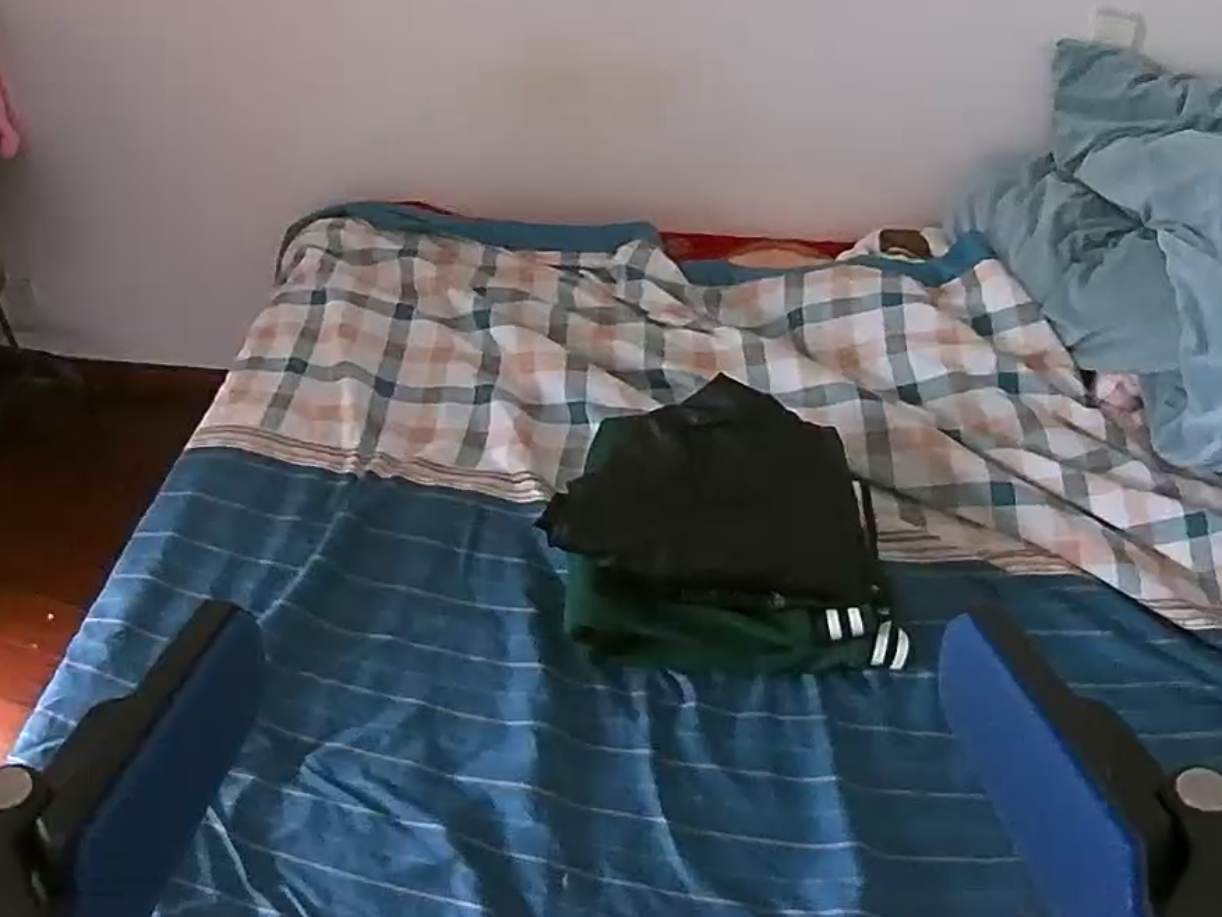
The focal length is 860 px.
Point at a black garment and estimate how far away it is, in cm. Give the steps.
Pixel: (731, 489)
Edge pixels: (596, 441), (878, 569)
Size in pixels = sqrt((878 - 596)**2 + (569 - 441)**2) = 310 px
Real size ~ 33.0 cm
Depth = focal length * real size / size in pixels = 860 * 33.0 / 310 = 91.5 cm
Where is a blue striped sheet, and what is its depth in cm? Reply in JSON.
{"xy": [522, 880], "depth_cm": 63.9}
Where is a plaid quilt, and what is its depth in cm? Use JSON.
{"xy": [452, 349], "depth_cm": 118.9}
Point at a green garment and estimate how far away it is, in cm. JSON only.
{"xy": [703, 631], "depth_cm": 78.8}
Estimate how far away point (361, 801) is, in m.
0.69
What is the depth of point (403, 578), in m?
0.90
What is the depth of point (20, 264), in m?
1.67
